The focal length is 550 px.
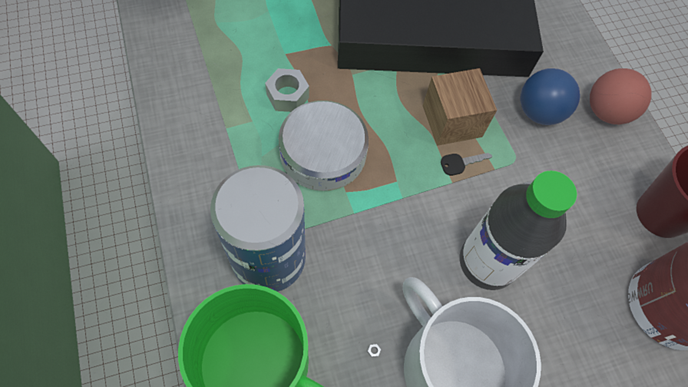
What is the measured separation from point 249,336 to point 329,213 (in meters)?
0.13

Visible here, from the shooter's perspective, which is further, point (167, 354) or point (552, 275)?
point (167, 354)

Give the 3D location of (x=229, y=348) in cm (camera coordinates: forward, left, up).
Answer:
(46.1, 9.6, -12.9)

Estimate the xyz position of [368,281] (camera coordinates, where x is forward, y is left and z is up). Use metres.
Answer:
(0.496, -0.022, -0.079)

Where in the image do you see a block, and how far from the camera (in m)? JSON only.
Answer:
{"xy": [458, 107], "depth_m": 0.520}

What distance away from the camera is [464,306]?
17.01 inches

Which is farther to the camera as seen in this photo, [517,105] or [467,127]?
[517,105]

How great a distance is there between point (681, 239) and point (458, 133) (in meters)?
0.24

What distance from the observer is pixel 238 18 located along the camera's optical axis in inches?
24.19

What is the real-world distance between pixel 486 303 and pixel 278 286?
17.1 cm

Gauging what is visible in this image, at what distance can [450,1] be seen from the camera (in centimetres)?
58.4

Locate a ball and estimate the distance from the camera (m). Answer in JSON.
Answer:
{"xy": [620, 96], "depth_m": 0.538}

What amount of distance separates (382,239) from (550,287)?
15.9cm

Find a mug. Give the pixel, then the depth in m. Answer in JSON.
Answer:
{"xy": [468, 343], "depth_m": 0.473}

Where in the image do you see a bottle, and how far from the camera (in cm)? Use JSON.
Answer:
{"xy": [517, 230], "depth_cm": 39.7}

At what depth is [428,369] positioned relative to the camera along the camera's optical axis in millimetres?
462

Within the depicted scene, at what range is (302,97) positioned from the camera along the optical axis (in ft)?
1.82

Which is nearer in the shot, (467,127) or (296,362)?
(296,362)

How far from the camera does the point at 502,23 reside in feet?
1.88

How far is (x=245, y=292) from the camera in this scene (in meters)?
0.42

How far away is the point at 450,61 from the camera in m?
0.58
